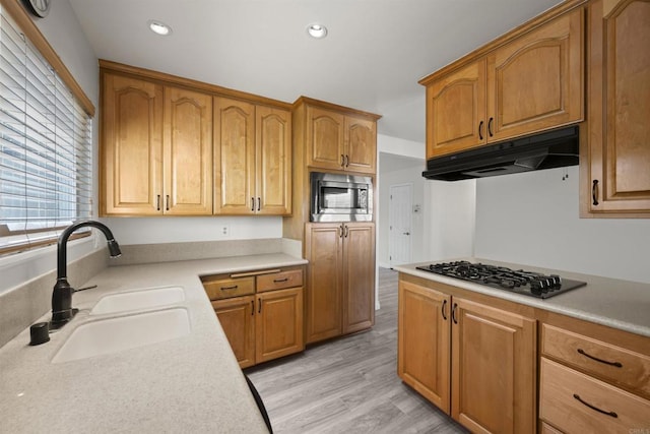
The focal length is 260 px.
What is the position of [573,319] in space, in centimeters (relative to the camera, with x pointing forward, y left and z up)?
(113, -107, -44)

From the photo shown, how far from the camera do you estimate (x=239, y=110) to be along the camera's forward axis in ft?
8.09

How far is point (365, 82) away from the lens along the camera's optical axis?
2293 mm

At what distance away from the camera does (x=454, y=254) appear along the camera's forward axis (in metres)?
5.46

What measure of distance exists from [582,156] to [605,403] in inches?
43.4

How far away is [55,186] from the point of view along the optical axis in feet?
4.36

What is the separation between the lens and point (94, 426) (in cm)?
54

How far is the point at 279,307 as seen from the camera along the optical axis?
2352mm

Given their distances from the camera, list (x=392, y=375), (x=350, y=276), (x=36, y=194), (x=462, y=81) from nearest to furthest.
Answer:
(x=36, y=194)
(x=462, y=81)
(x=392, y=375)
(x=350, y=276)

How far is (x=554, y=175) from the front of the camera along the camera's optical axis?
208 cm

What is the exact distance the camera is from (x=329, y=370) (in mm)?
2271

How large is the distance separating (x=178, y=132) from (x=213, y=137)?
10.9 inches

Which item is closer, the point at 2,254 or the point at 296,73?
the point at 2,254

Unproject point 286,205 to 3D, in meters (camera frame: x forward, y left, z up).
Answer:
(2.71, 0.39, 0.12)

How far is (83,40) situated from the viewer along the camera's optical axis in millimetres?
1669

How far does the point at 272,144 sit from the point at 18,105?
1.76 metres

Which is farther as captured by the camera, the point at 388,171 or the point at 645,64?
the point at 388,171

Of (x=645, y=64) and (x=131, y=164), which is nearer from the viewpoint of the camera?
(x=645, y=64)

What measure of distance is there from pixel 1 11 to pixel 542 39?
236cm

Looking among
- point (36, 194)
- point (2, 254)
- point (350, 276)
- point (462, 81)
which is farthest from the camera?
point (350, 276)

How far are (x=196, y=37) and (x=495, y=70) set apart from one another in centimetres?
193

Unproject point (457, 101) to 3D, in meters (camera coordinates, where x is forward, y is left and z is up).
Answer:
(1.88, -0.95, 0.83)

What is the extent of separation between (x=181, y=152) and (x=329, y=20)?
5.06 feet
